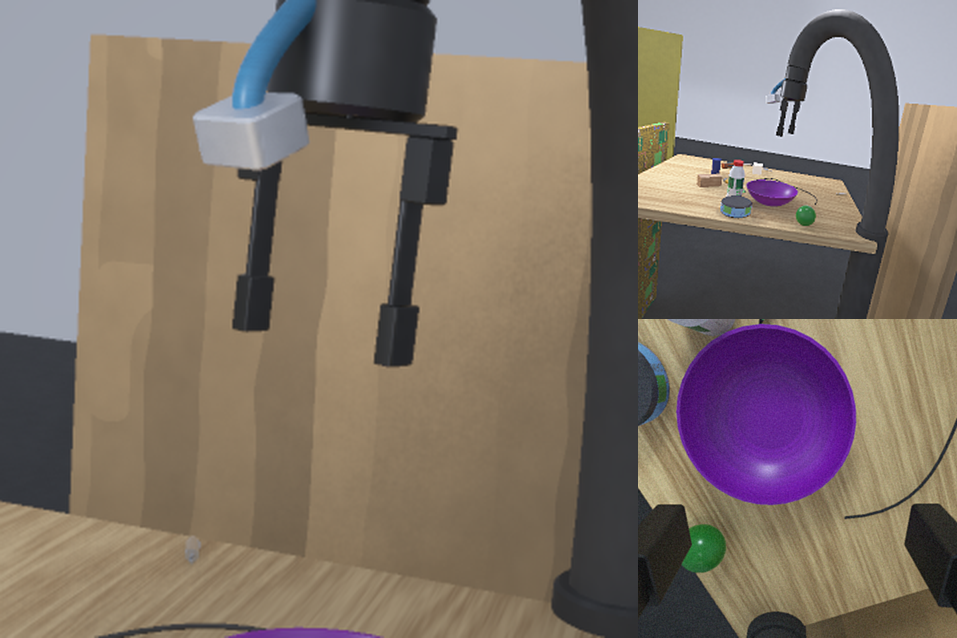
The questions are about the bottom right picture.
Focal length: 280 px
The z-distance from the camera to point (817, 403) is 29 cm.
A straight line from the ball seen at (704, 548) to the bowl seen at (766, 415) would be 16 cm long.
From the camera's viewpoint, the farther of the bowl seen at (766, 415) and point (915, 568) is point (915, 568).
From where the picture was taken, the ball seen at (704, 548) is about 31 cm away.
The camera's distance to point (675, 630) is greater than its distance to point (703, 501) by 114 cm.
From where the picture was taken, point (846, 512) is about 35 cm away.
The distance from the camera to point (955, 429) is 31 cm.
